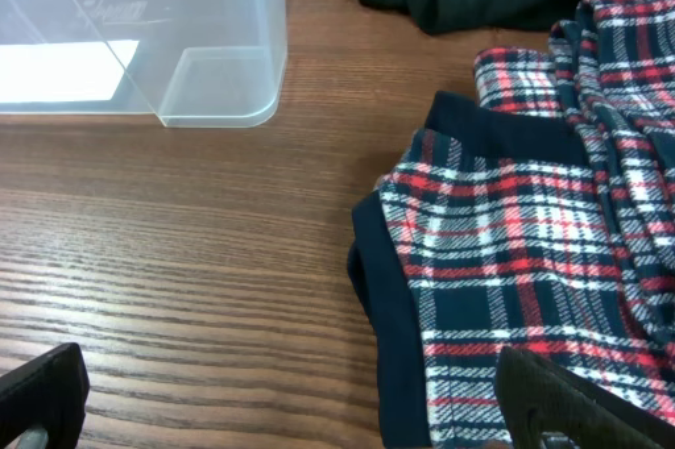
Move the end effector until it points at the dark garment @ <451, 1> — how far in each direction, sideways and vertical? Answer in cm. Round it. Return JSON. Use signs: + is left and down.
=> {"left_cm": -10, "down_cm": -8}
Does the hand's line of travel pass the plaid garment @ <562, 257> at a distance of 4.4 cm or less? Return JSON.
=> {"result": false}
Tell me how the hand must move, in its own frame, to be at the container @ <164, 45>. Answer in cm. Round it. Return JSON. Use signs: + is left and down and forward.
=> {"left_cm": 7, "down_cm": -6, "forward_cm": 16}
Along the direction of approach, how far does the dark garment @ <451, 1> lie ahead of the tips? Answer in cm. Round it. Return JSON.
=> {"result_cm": 25}
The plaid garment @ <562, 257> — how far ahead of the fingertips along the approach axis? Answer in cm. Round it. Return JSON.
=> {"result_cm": 8}
